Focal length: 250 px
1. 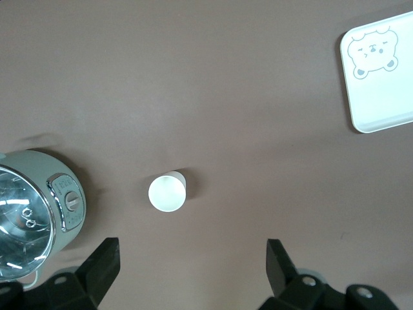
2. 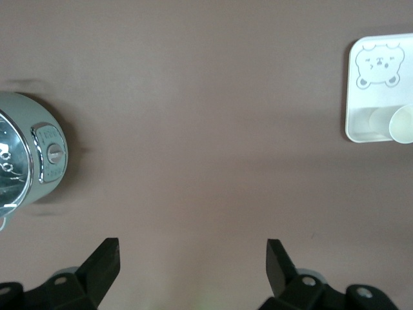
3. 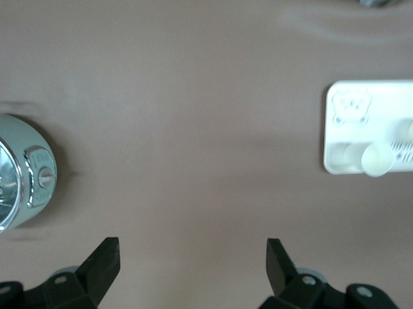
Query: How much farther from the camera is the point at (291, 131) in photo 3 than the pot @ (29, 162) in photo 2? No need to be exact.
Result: 16 cm
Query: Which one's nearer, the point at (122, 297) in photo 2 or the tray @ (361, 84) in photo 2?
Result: the tray @ (361, 84) in photo 2
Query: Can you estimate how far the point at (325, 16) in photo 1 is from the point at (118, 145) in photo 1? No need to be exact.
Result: 52 cm
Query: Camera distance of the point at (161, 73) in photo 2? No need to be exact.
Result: 54 cm
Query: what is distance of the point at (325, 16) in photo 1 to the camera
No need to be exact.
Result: 51 cm
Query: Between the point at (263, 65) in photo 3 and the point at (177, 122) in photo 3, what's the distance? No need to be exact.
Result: 24 cm
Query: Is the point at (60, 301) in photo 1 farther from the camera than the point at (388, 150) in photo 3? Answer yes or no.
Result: no
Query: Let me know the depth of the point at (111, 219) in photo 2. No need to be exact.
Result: 62 cm
